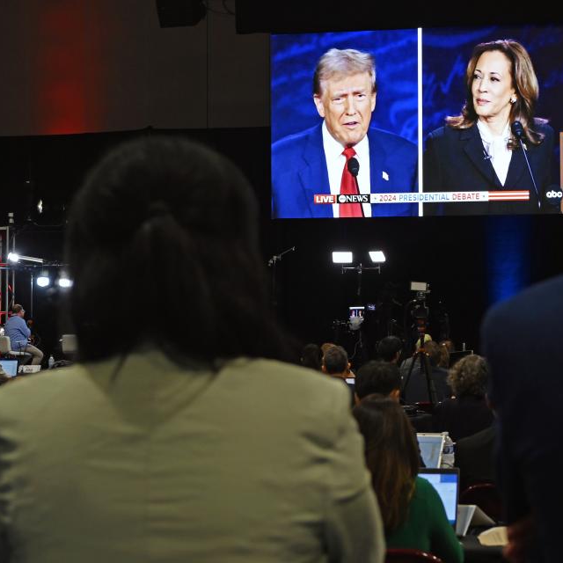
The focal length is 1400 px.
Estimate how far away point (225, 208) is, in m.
3.56
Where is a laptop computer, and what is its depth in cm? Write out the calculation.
Pixel: (444, 487)
Edge pixels: (434, 468), (455, 527)
Apparent span = √((455 - 434)² + (527 - 468)²) = 63 px
Actual span ≈ 22.0 cm
Depth = focal length · actual span / apparent span = 1400 · 22.0 / 63 = 488.9 cm
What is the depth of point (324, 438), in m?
3.53
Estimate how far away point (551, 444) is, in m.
3.52
